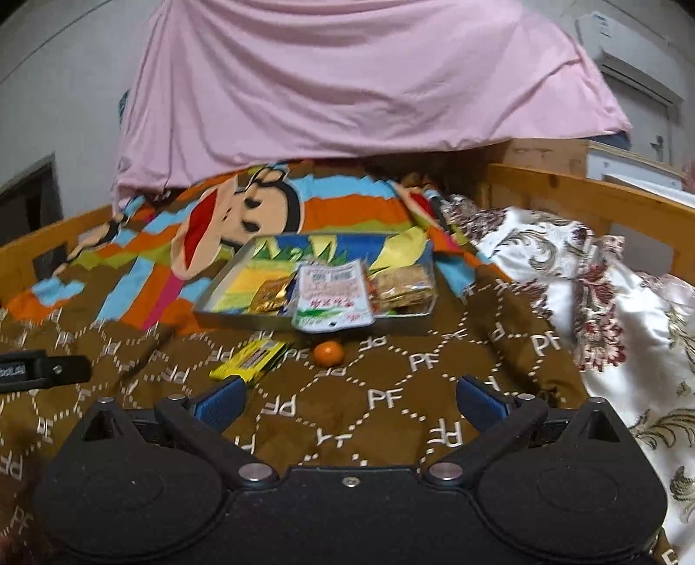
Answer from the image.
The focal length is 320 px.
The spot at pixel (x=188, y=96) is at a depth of 826 millimetres.
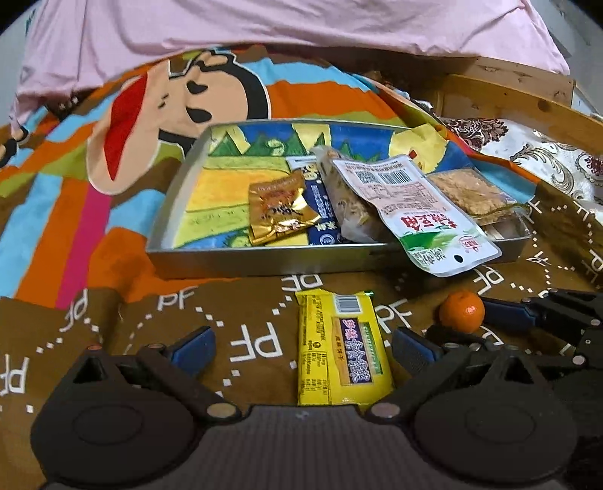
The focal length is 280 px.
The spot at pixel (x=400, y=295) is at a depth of 201 millimetres.
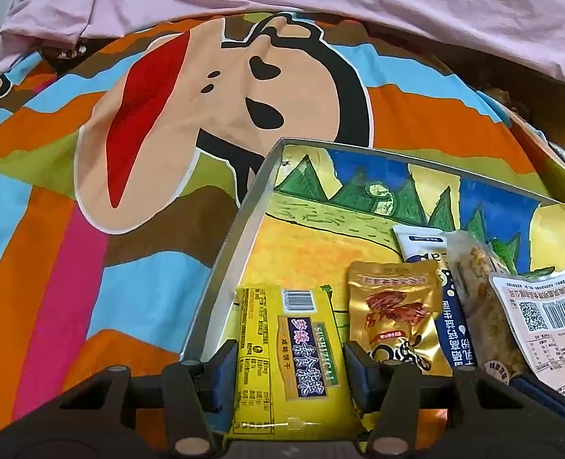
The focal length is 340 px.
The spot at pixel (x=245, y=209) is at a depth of 228 millimetres.
